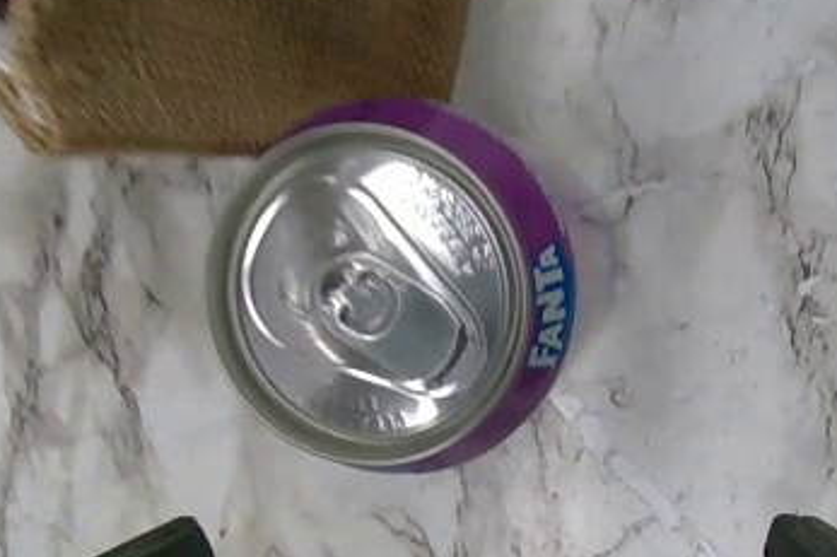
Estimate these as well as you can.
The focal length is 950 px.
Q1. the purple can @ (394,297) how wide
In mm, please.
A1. 59 millimeters

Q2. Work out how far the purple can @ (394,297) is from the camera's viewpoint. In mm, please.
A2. 150 millimeters

